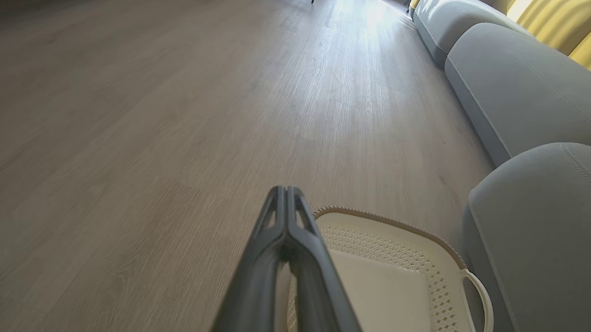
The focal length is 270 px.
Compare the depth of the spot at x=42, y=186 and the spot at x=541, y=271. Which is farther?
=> spot at x=42, y=186
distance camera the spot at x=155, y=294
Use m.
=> 0.457
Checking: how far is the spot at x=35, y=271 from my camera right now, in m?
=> 0.425
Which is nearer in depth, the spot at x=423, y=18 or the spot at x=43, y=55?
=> spot at x=43, y=55
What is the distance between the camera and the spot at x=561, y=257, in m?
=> 0.420
